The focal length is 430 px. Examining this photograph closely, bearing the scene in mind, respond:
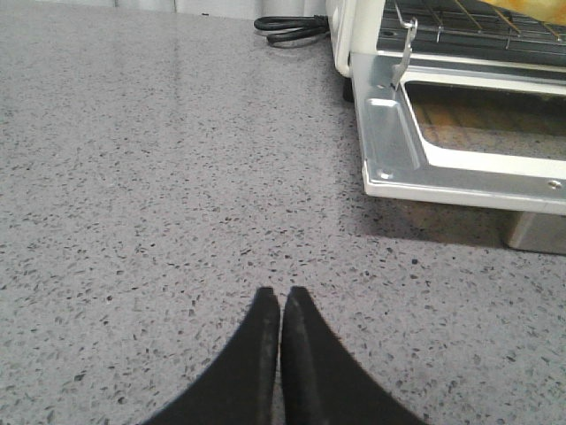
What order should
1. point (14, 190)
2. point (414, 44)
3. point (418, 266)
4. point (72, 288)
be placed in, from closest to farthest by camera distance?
point (72, 288)
point (418, 266)
point (14, 190)
point (414, 44)

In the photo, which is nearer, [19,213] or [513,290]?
[513,290]

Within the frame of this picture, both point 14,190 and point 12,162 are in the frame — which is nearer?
point 14,190

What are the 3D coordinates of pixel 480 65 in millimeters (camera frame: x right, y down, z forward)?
(141, -92, 314)

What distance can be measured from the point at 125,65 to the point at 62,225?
0.227 meters

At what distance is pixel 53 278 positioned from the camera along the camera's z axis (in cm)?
18.2

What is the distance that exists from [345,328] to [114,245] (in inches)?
4.30

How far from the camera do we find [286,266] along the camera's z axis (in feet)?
0.640

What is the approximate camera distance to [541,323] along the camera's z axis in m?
0.175

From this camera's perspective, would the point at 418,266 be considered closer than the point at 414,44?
Yes

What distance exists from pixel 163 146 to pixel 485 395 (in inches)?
8.54

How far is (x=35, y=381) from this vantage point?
0.145 metres

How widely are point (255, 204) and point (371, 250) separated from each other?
6.5 cm

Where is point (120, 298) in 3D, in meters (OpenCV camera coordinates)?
(-0.065, 0.041, 0.175)

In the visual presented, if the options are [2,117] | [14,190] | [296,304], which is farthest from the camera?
[2,117]

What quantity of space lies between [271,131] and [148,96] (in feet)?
0.357

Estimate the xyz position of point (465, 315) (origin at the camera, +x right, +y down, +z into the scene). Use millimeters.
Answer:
(73, 48, 177)

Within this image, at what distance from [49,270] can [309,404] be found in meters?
0.158

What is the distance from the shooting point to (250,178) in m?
0.252

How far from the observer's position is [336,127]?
1.032ft

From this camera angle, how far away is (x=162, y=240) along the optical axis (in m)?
0.204

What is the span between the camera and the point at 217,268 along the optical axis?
0.191 m

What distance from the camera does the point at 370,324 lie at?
0.561ft
